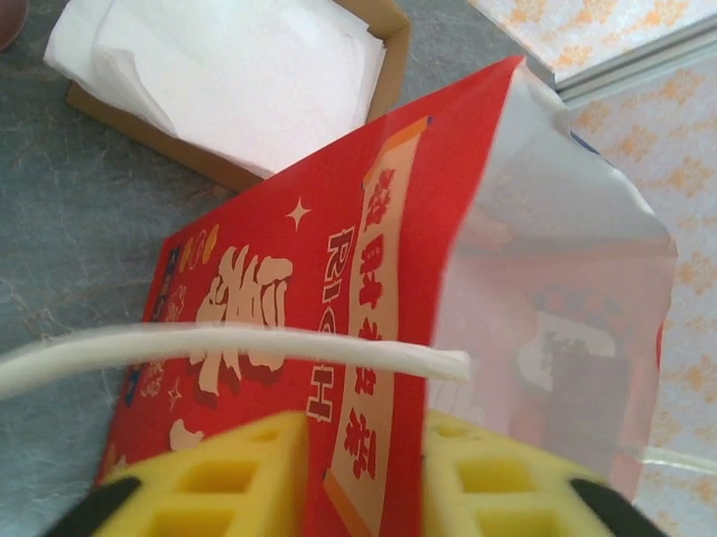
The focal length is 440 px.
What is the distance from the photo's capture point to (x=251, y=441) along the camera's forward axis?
7.7 centimetres

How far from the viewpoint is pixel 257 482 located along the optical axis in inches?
2.51

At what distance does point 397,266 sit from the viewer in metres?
0.09

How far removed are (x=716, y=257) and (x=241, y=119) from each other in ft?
2.12

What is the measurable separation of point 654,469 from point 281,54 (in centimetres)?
70.7

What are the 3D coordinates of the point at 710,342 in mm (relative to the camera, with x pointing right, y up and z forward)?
(479, -98, 584)

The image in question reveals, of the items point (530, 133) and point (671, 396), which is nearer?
point (530, 133)

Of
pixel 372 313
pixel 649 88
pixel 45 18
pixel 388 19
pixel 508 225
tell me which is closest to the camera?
pixel 372 313

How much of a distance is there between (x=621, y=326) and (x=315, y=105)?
0.28 metres

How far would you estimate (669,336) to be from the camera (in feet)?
2.04

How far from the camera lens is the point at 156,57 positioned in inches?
10.06

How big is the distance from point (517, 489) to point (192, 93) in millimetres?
279

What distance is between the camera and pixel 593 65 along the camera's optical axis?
28.57 inches

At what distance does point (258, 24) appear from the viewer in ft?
1.10

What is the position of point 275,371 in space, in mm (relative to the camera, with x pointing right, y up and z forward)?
(-23, -30, 128)

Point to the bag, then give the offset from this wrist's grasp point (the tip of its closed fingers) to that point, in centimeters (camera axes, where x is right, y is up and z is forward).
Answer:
[258,313], offset (-3.5, 1.9, 6.4)

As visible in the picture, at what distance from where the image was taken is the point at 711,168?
61.1cm

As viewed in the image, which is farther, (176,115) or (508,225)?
(176,115)
